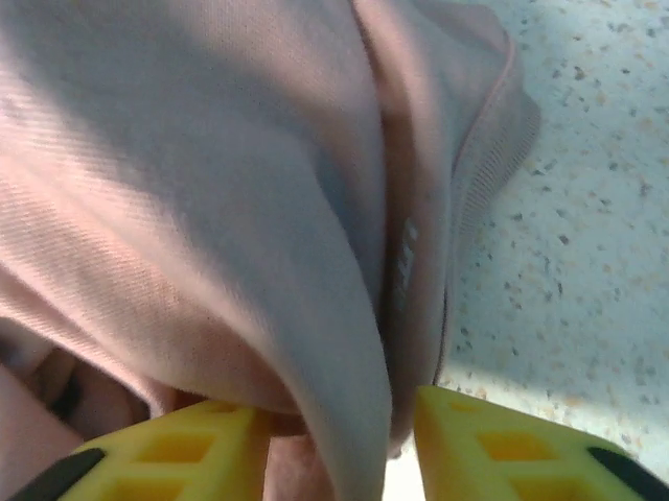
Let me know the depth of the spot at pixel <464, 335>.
12.0 centimetres

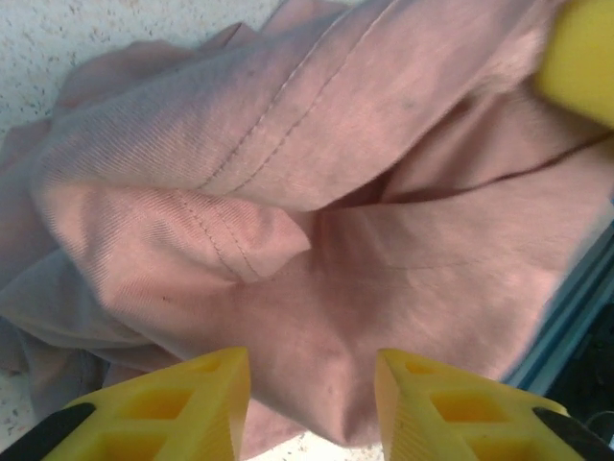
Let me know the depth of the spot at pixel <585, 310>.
42.0 centimetres

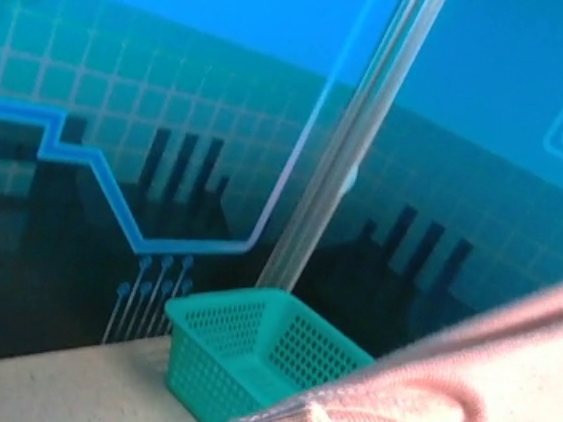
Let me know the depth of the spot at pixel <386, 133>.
88.5 centimetres

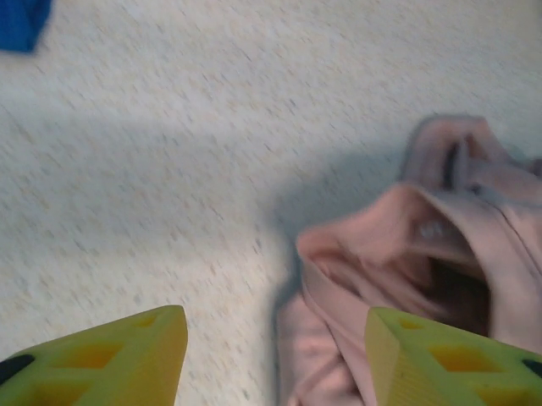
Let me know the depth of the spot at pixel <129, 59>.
28.0 centimetres

